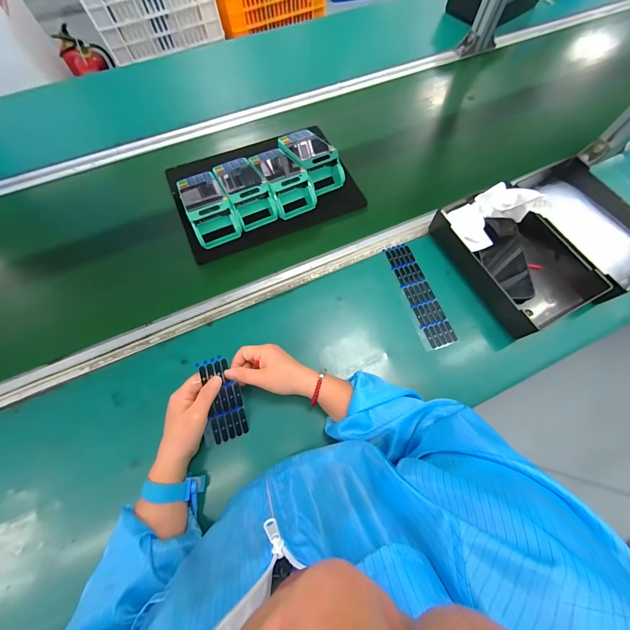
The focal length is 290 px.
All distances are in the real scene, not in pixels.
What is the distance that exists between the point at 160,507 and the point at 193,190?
0.526m

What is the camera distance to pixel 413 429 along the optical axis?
35.9 centimetres

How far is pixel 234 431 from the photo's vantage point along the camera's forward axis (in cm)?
41.4

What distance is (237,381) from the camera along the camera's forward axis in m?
0.409

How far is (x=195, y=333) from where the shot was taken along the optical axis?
0.478m

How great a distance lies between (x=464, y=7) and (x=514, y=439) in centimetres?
177.6

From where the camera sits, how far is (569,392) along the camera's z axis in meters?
1.436

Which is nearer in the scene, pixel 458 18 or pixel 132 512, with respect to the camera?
pixel 132 512

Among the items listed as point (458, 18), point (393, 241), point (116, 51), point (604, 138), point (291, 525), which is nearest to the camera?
point (291, 525)

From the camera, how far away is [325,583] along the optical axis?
0.231 ft

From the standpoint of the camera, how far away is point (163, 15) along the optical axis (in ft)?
3.766

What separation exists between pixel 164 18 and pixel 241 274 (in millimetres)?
1336

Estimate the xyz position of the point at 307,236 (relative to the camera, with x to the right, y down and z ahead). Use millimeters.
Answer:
(-16, -158, 582)

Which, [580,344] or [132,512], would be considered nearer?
[132,512]

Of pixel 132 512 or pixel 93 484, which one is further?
pixel 93 484

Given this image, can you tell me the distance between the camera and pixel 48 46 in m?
1.413

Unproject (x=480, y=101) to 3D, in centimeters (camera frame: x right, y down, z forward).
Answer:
(48.1, -62.2, 84.3)

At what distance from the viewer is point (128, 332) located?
48.7 centimetres

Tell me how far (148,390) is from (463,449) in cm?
45.0

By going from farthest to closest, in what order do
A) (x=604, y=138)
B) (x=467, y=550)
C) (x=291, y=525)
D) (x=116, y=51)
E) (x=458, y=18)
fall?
1. (x=116, y=51)
2. (x=458, y=18)
3. (x=604, y=138)
4. (x=291, y=525)
5. (x=467, y=550)

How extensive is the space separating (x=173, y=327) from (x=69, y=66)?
1.944m

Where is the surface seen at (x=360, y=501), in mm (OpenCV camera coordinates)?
(39, 160, 248)

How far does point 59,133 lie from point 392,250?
4.171 ft
